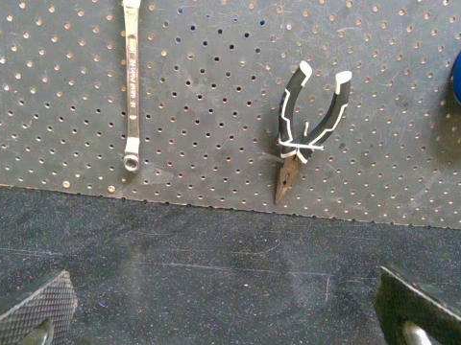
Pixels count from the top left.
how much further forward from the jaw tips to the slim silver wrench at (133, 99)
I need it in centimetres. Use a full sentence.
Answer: Counting only the direction the gripper points, the slim silver wrench at (133, 99) is ahead of the jaw tips by 23.9 centimetres.
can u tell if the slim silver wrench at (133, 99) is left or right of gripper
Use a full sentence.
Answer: From the hand's current position, the slim silver wrench at (133, 99) is to the left.
